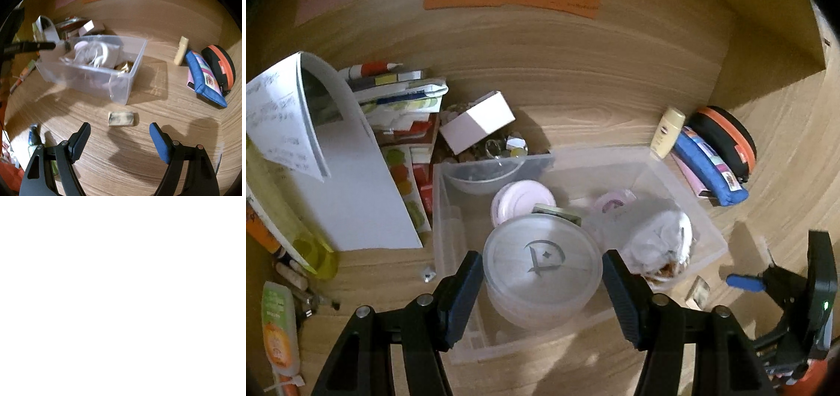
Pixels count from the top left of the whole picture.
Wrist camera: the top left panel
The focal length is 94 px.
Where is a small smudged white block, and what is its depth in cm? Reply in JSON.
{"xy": [121, 119], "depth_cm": 14.2}
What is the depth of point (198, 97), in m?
0.173
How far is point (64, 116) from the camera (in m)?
0.155
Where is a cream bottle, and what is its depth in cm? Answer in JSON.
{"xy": [181, 50], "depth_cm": 20.4}
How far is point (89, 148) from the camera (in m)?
0.123
